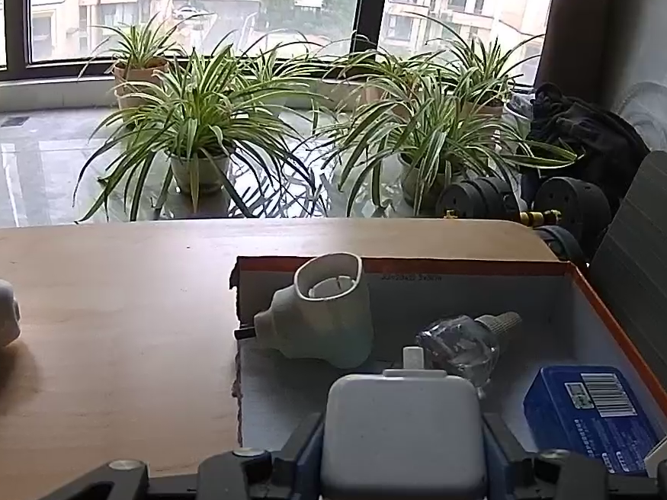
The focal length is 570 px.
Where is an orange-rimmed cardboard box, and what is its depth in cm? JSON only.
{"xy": [547, 321], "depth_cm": 38.9}
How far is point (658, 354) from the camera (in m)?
0.824
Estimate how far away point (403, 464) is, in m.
0.123
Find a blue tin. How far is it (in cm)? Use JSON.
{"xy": [590, 414], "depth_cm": 28.9}
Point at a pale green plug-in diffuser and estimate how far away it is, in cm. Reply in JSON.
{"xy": [327, 311], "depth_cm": 29.3}
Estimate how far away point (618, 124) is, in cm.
131.2
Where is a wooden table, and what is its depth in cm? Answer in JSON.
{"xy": [87, 357], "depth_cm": 30.4}
